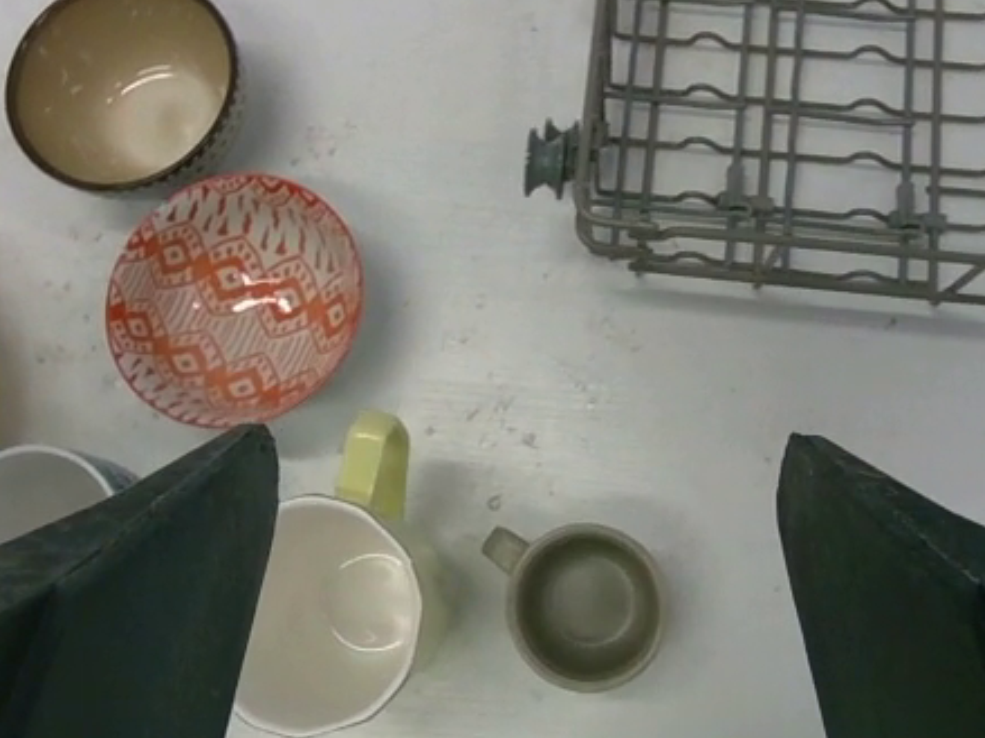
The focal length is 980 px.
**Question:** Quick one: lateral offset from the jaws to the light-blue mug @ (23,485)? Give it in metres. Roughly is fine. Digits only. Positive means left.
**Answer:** 0.20

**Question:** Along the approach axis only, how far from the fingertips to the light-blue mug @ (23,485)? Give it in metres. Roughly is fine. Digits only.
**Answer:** 0.12

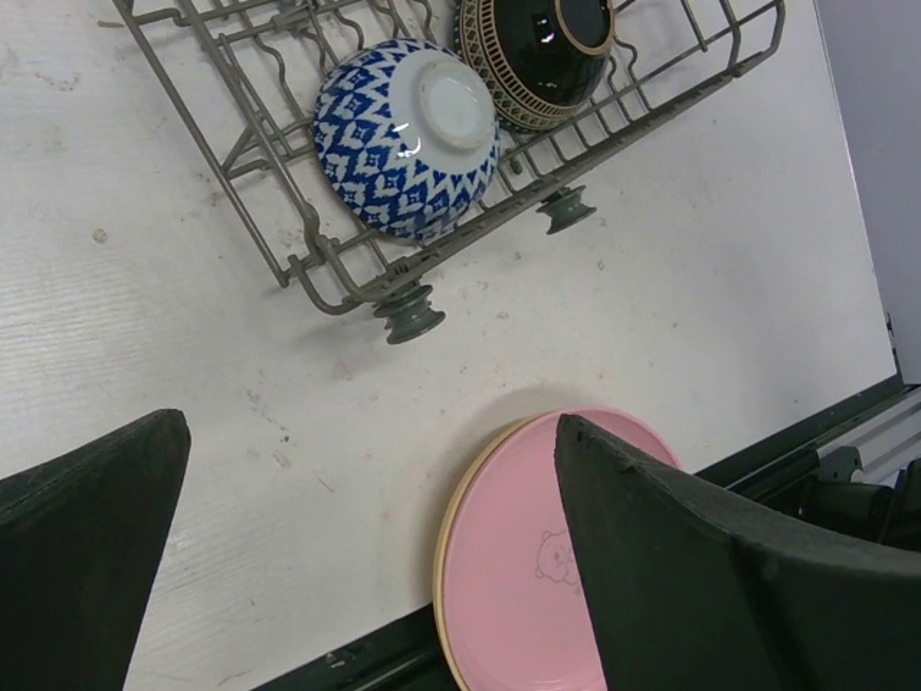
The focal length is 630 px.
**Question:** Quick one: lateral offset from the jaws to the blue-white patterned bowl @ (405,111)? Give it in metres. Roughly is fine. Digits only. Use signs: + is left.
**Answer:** -0.01

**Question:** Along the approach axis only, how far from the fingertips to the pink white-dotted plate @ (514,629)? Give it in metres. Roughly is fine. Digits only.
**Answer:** 0.03

